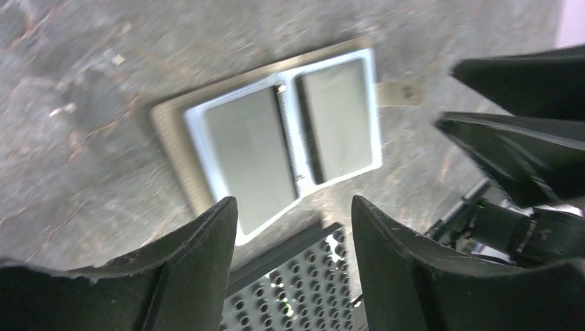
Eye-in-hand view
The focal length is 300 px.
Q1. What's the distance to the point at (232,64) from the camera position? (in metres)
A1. 0.177

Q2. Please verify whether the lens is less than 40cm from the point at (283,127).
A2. Yep.

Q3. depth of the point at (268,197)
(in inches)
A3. 7.9

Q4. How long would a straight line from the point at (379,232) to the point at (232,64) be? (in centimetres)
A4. 13.2

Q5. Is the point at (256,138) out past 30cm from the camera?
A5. Nope.

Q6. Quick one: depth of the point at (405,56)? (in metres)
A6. 0.269

